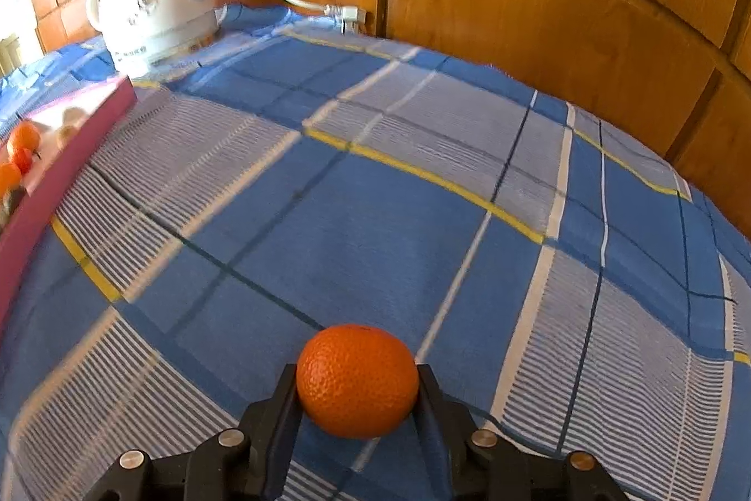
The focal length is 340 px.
How wide is the orange at [356, 374], for grasping purposes? A rough figure will do.
Answer: From the image, the width of the orange at [356, 374] is estimated at 4cm.
How far is it from the white flowered electric kettle at [156, 27] over to the orange at [356, 374]? A rough figure will do.
Answer: The estimated distance from the orange at [356, 374] to the white flowered electric kettle at [156, 27] is 41cm.
Is the orange at [356, 374] or is the cloth at [297, 179] the farther one from the camera?
Answer: Of the orange at [356, 374] and the cloth at [297, 179], the more remote from the camera is the cloth.
